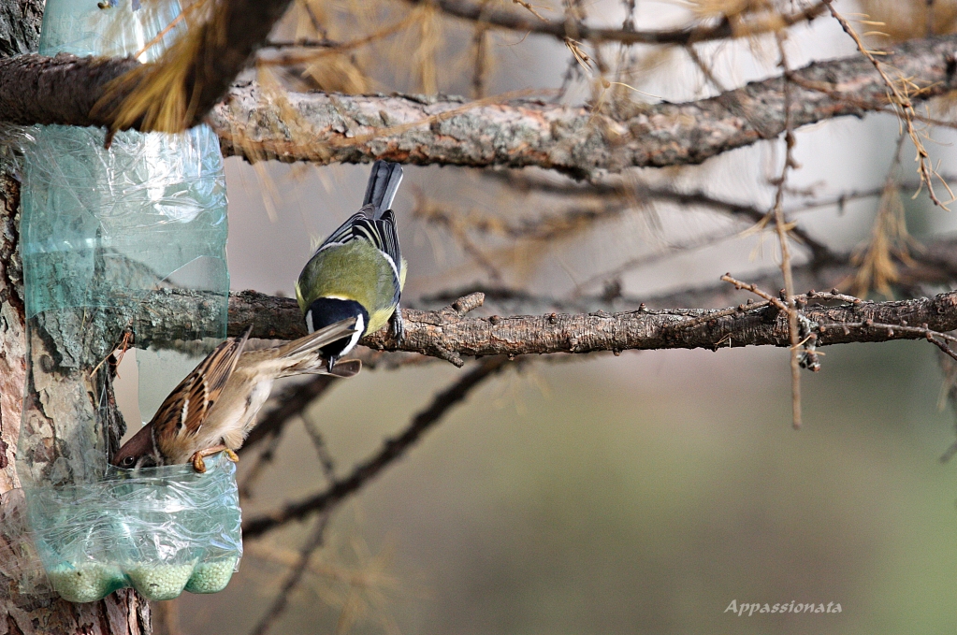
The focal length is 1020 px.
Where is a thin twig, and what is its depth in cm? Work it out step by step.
Position in the image: (785, 244)
Edges: (779, 32), (796, 427)
Size in the image = sqrt((796 - 779)^2 + (427 - 32)^2) = 395 px
Physical size ≈ 14.9 cm
Distance from the camera = focal length * physical size / size in the image = 1020 * 14.9 / 395 = 38.5 cm
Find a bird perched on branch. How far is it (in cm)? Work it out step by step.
Position in the image: (226, 397)
Edges: (116, 465), (355, 322)
Size in the image = sqrt((355 - 116)^2 + (465 - 322)^2) = 279 px
Physical size ≈ 12.8 cm
Distance from the camera = focal length * physical size / size in the image = 1020 * 12.8 / 279 = 46.8 cm
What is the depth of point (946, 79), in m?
0.661
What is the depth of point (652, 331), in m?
0.500
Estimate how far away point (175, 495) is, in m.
0.451
